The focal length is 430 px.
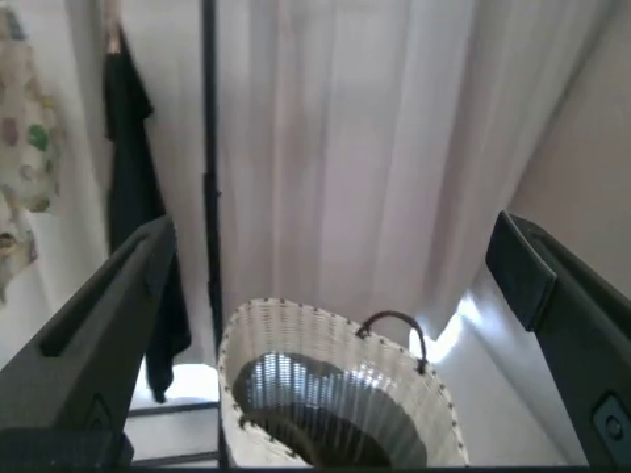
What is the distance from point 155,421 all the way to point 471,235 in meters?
1.034

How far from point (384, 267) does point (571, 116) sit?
0.634 meters

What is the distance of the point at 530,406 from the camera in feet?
4.231

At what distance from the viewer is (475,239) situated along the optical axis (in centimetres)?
133.1

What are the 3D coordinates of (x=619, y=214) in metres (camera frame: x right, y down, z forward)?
(0.720, -0.051, 1.013)

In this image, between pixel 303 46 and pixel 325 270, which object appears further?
pixel 325 270

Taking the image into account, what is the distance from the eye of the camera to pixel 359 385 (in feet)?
2.769

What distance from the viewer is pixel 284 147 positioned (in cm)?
91.0

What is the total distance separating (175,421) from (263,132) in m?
0.763

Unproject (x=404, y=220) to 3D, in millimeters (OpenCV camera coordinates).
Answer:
(227, -42, 1099)

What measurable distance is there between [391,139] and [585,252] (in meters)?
0.605

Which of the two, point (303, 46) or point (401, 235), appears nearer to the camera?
point (303, 46)

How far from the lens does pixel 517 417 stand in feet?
4.144

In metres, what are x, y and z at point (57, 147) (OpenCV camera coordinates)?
(-0.444, -0.152, 0.702)

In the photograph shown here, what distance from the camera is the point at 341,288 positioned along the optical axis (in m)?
1.177

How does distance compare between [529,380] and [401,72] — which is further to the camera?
[529,380]

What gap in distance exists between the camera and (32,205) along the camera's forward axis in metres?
0.665

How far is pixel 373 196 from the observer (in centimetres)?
102.9

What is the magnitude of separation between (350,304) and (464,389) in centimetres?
45.6

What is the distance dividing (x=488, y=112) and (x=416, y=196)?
266 mm

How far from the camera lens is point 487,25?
90.4cm
